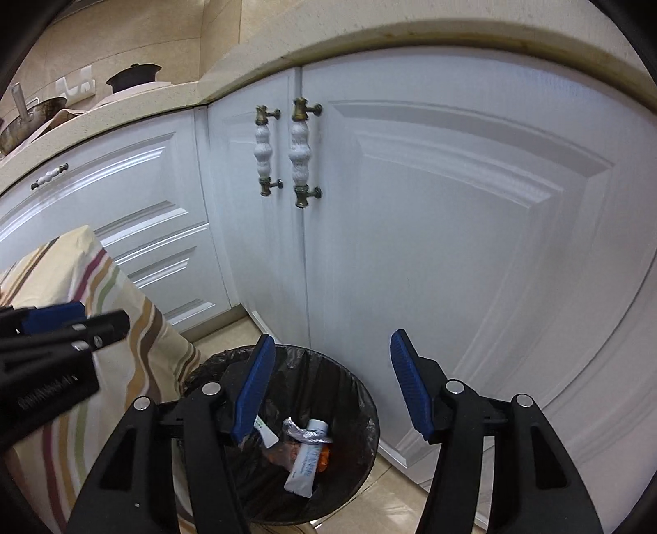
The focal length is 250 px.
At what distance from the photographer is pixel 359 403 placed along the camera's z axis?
1.017 ft

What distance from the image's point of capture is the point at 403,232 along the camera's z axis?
20.5 cm

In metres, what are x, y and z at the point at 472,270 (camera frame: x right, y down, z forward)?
(0.104, -0.004, 0.166)

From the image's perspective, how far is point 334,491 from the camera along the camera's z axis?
0.24 metres

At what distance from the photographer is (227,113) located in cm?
37.6

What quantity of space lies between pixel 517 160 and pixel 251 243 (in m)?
0.48

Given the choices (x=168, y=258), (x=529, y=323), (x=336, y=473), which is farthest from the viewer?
(x=168, y=258)

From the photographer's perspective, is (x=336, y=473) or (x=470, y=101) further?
(x=336, y=473)

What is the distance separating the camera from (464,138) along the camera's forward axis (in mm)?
131

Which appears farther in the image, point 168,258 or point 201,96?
point 168,258

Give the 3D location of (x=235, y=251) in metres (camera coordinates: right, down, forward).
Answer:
(-0.248, -0.063, 0.613)

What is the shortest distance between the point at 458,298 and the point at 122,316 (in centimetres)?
23.8

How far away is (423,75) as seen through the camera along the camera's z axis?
0.13 meters

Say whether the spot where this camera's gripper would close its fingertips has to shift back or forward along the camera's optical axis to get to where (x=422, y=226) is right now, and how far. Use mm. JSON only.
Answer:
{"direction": "forward", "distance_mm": 58}

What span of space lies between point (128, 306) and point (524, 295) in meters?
0.49

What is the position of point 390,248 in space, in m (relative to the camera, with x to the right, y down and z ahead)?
(0.053, -0.025, 0.224)

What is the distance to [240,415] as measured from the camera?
0.07m

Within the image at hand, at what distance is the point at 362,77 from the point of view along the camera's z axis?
16.2cm

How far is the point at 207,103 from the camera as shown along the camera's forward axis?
435 mm

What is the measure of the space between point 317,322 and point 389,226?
233 mm

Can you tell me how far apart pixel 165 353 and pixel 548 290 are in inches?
21.86

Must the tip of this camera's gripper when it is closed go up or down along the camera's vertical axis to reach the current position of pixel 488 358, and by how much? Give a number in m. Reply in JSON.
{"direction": "down", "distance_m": 0.034}

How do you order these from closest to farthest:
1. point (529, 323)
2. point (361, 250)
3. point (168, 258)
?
1. point (529, 323)
2. point (361, 250)
3. point (168, 258)

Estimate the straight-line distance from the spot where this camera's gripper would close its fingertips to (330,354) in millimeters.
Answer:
296

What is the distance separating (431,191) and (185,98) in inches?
22.61

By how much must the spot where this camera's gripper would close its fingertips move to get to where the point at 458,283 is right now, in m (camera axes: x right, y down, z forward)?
(0.098, -0.031, 0.052)

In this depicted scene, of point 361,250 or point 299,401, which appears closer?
point 361,250
